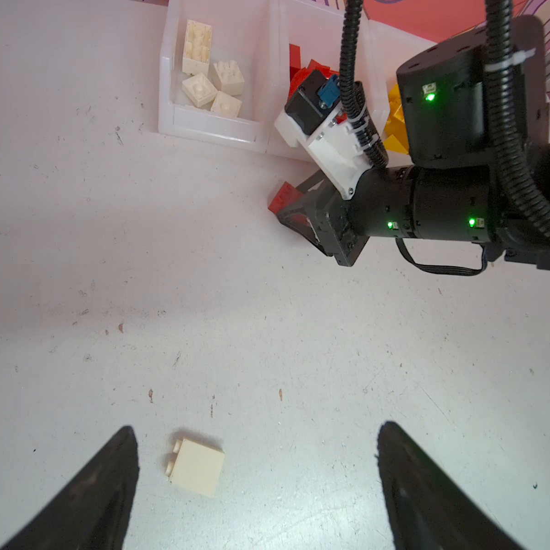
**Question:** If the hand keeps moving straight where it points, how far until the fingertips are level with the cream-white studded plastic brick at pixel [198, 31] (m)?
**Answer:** 0.411 m

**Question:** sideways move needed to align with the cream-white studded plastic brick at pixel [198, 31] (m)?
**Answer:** left: 0.069 m

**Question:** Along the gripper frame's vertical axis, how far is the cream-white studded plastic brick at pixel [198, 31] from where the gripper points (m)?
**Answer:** up: 0.165 m

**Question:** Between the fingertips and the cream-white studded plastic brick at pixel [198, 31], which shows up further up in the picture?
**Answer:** the cream-white studded plastic brick at pixel [198, 31]

